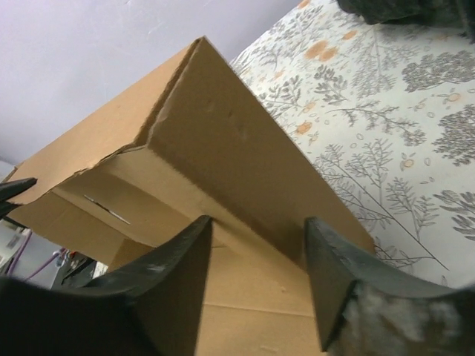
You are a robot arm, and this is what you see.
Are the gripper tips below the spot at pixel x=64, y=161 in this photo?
yes
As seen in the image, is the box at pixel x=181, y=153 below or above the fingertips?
above
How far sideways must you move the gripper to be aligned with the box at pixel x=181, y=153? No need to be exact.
left by 0.03 metres
